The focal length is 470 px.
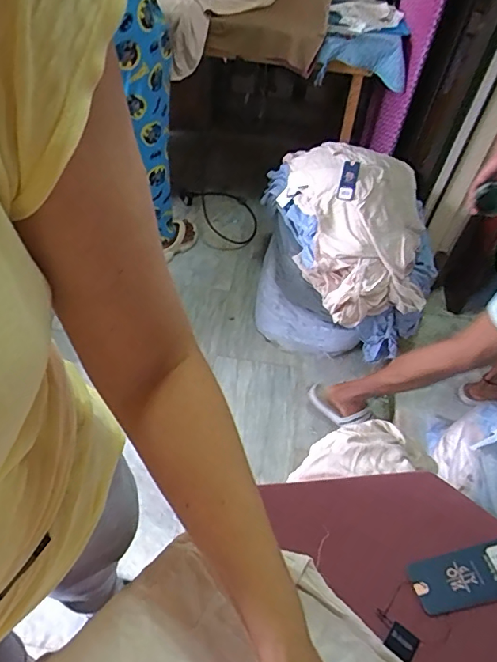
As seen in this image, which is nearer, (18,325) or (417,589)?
(18,325)

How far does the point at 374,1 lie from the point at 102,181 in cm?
169.2

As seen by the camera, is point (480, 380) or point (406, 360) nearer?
point (406, 360)

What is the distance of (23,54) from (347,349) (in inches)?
59.73

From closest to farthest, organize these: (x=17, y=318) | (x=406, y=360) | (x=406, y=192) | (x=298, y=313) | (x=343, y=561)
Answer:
(x=17, y=318) → (x=343, y=561) → (x=406, y=360) → (x=406, y=192) → (x=298, y=313)

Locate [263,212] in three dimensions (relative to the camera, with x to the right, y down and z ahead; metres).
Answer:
(0.063, -0.513, 2.048)

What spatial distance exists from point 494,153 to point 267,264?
2.448 feet

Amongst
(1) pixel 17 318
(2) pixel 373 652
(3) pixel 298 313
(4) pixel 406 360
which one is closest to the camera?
(1) pixel 17 318

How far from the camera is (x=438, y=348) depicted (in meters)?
1.16

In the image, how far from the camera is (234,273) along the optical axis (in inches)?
72.12

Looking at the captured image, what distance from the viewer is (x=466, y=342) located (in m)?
1.11

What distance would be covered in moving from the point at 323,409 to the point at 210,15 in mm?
1223

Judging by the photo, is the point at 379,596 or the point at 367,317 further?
the point at 367,317

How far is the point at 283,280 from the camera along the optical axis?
1523mm

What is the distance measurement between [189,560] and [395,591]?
0.659ft

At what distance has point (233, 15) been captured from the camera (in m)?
1.48

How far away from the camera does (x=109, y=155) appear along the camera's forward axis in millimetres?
238

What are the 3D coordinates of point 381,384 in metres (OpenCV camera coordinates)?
(0.361, 0.146, 1.295)

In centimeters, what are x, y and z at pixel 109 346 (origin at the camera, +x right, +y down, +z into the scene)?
(-9.0, 1.0, 30.6)

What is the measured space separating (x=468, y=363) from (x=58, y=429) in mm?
1015

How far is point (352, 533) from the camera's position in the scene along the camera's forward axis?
0.49 metres

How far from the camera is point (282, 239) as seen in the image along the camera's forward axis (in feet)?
4.96

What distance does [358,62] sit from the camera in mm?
1408
